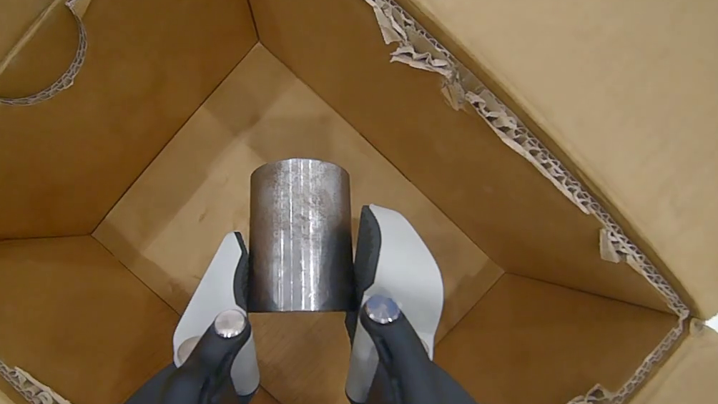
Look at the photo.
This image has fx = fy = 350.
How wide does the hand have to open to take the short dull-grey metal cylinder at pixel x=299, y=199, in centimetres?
Approximately 3.4 cm.
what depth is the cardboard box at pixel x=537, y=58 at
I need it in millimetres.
It's about 141 mm away.
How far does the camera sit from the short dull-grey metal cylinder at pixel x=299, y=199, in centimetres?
11.2 cm, roughly.
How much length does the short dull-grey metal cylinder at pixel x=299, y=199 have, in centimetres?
It's 4.8 cm long.
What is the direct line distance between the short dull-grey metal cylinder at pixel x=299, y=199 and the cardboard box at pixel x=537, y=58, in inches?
About 4.7 in.
